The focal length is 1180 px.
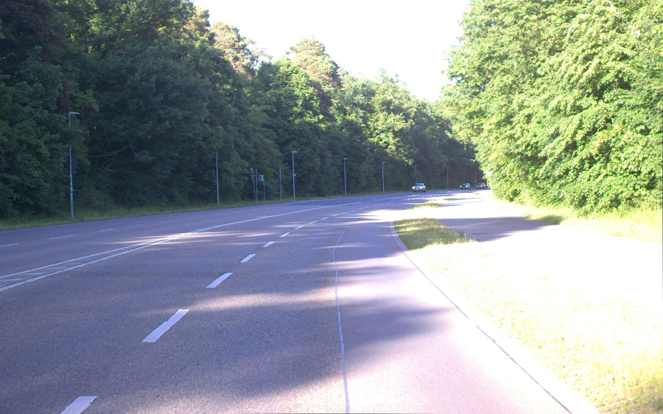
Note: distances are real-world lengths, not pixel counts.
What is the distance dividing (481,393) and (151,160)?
6873 centimetres

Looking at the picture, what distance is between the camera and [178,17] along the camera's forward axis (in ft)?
239

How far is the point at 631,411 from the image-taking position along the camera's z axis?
7.95 metres

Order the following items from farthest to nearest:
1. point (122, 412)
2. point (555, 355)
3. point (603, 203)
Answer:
point (603, 203) > point (555, 355) > point (122, 412)

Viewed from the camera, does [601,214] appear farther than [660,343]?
Yes

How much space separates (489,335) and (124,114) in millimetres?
61758

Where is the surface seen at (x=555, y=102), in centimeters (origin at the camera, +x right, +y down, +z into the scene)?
(841, -369, 4398)

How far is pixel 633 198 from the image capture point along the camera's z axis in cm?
3942

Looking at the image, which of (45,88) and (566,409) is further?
(45,88)

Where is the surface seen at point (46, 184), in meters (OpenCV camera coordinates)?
(-13.11, -0.84, 54.81)

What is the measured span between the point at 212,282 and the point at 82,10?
184 ft

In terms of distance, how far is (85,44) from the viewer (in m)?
64.8

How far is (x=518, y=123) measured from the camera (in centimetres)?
5255

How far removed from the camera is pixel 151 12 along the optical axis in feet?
229

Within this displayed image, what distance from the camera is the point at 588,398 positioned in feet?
27.9

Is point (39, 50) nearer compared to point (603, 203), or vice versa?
point (603, 203)

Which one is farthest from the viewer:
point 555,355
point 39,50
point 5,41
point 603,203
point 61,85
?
point 39,50

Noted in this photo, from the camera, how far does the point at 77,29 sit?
64.8 m

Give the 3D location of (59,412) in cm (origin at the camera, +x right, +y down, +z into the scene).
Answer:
(-180, 139, 788)

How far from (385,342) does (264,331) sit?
4.69ft

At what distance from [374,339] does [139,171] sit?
65.0m

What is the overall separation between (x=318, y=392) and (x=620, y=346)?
3.16m

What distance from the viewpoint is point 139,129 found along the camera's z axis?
230 ft
